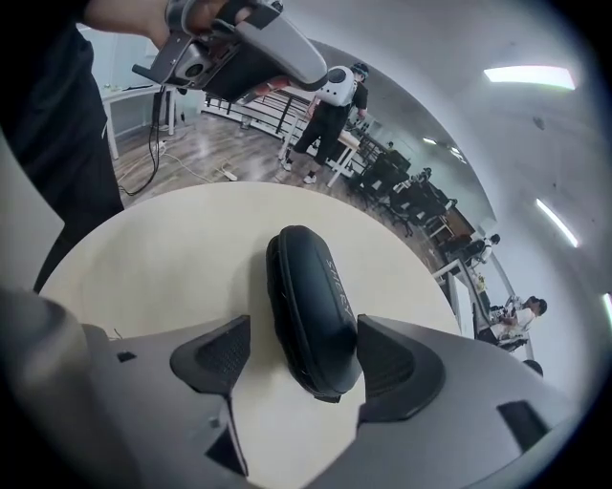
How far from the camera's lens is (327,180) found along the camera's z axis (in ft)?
7.822

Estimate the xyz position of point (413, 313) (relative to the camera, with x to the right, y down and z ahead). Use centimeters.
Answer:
(24.4, 15.3, 25.5)

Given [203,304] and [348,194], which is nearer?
[203,304]

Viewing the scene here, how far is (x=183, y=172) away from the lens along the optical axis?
1120 mm

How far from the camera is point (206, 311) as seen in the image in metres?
0.124

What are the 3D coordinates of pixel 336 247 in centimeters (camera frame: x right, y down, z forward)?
(6.1, 0.6, 26.4)

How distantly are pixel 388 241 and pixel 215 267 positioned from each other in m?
0.418

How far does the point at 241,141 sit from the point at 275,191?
2.460 meters

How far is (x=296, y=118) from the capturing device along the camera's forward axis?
162.3 cm

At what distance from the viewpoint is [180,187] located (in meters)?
1.020

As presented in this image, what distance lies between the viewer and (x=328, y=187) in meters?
2.251

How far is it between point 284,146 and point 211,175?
131.3 centimetres

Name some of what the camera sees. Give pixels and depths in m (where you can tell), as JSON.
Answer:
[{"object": "glasses case", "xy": [308, 287]}, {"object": "worktop", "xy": [173, 249], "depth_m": 0.138}]

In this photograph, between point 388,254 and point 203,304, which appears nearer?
point 203,304

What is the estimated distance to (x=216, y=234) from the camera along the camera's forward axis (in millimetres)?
174

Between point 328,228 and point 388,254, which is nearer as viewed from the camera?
point 328,228

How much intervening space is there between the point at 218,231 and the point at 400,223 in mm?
3656

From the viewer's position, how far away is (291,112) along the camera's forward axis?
2.241 meters
